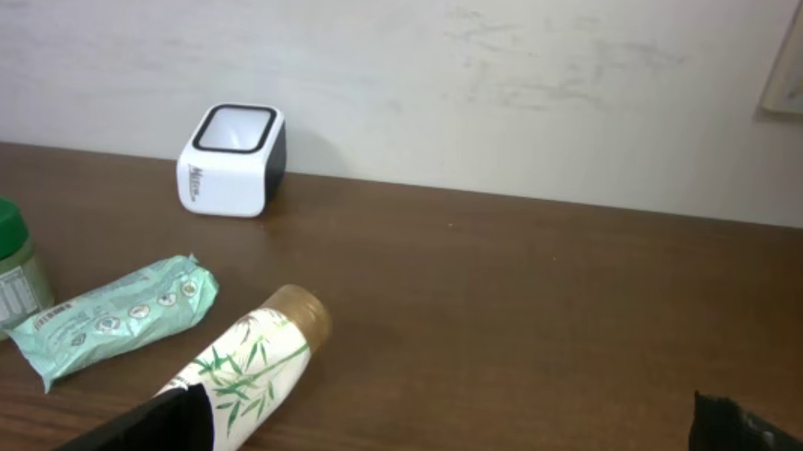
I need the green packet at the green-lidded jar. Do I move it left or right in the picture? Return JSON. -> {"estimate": "left"}
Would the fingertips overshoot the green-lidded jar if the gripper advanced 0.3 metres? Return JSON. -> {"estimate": true}
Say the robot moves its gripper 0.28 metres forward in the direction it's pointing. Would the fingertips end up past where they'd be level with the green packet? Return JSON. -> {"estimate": true}
